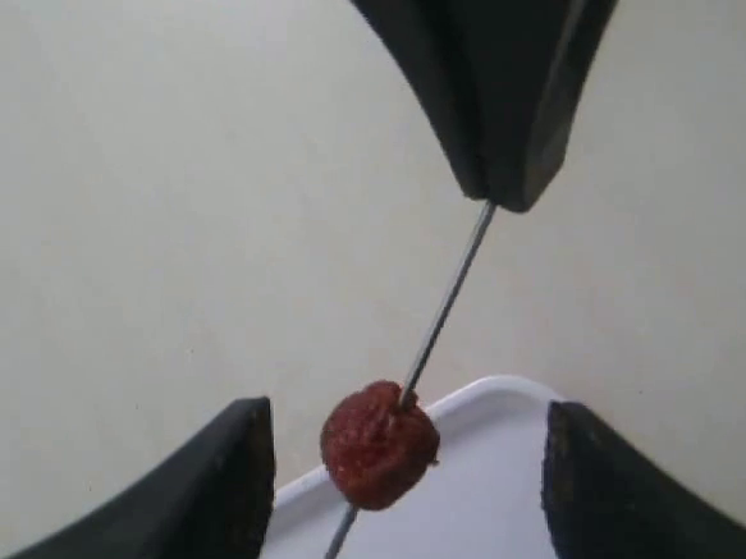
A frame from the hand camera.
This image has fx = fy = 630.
[request] wrist cam: the metal skewer at (337, 544) above or below the jaws' center line, how far
Give it in m. A rough figure will do.
[reply] About 0.13 m down.
[request] The white tray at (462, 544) closer than 0.4 m to the fingertips? (yes/no)
[reply] yes
[request] Moving forward 0.3 m along where it's aimed, does the hand stay short of the metal skewer at (337, 544)? (yes/no)
[reply] no
[request] How big is the sideways gap from the hand to the metal skewer at (337, 544), and which way (m)? A rough figure will do.
[reply] Close to 0.03 m left.
